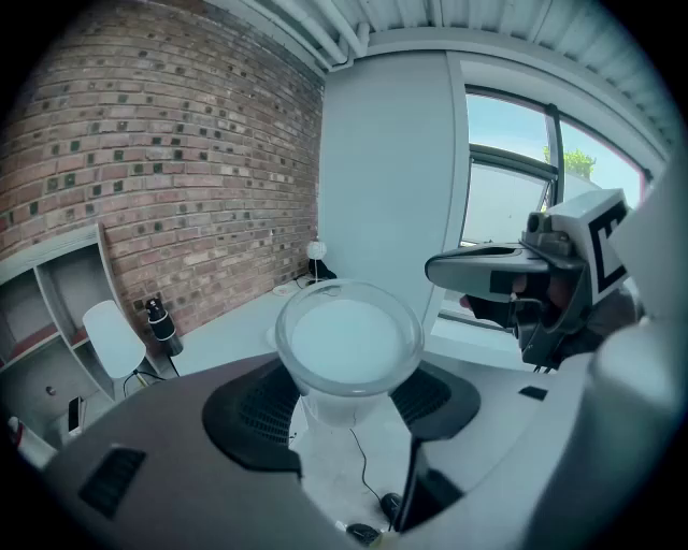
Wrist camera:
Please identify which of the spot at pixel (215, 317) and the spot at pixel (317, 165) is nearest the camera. spot at pixel (215, 317)
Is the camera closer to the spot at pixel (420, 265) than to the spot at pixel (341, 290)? No.
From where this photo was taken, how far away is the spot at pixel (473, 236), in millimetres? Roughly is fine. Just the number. 1290
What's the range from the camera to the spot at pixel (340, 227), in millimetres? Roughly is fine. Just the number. 1310
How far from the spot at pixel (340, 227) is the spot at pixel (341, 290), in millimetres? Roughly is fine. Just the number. 1300
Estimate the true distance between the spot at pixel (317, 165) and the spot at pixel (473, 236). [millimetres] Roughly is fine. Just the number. 1556
